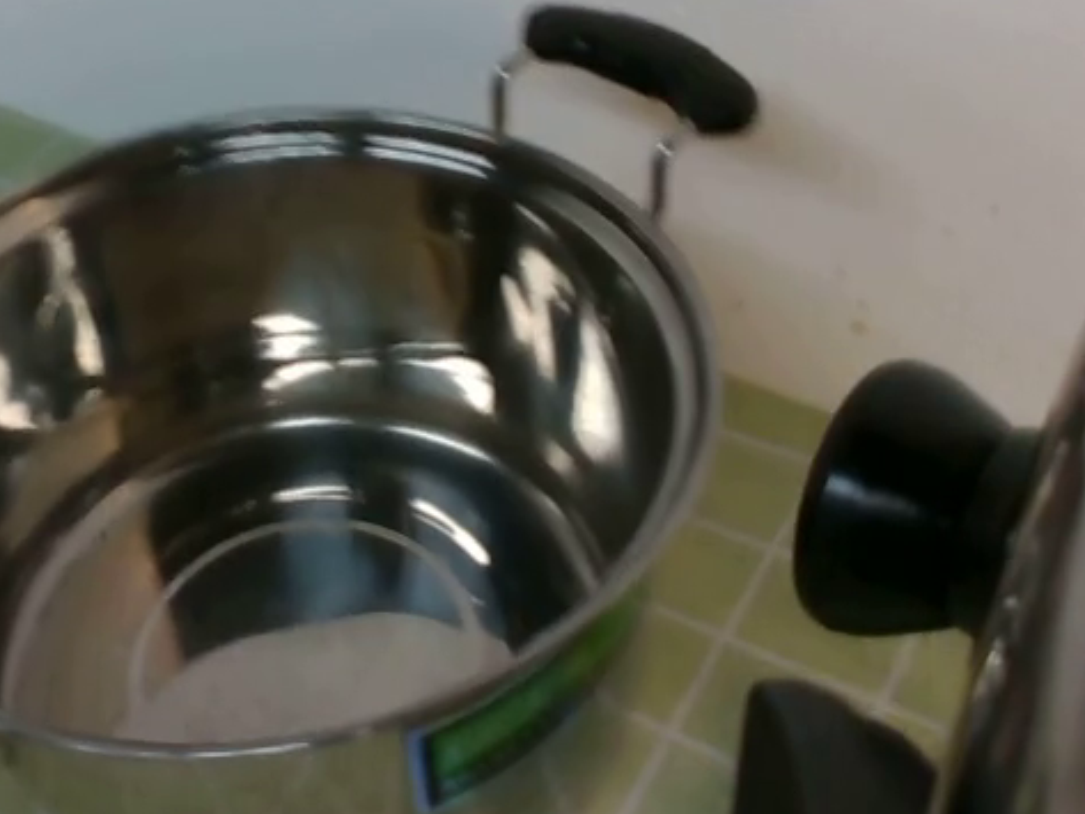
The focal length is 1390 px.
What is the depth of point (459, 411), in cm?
48.0
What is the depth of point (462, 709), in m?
0.297
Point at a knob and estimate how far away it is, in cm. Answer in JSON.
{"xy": [911, 501], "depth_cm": 17.4}
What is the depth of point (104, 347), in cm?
46.7
